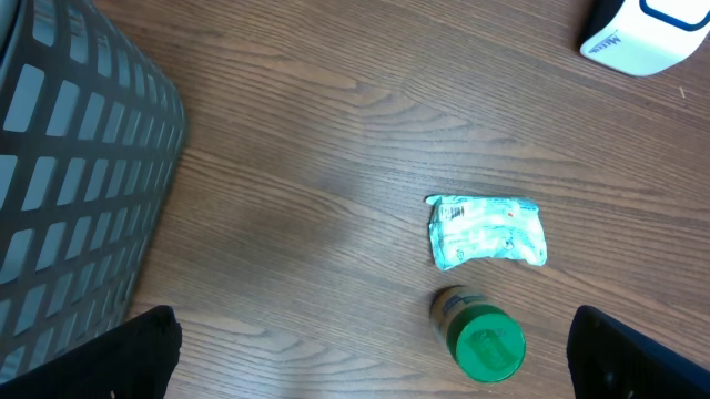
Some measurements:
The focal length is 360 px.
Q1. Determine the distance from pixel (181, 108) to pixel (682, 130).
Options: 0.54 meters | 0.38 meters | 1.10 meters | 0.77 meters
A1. 0.54 meters

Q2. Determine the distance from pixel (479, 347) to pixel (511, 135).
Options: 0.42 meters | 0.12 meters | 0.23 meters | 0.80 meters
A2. 0.23 meters

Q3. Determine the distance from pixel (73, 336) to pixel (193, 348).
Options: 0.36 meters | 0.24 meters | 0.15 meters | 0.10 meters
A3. 0.15 meters

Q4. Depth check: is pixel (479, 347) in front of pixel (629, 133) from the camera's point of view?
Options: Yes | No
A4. Yes

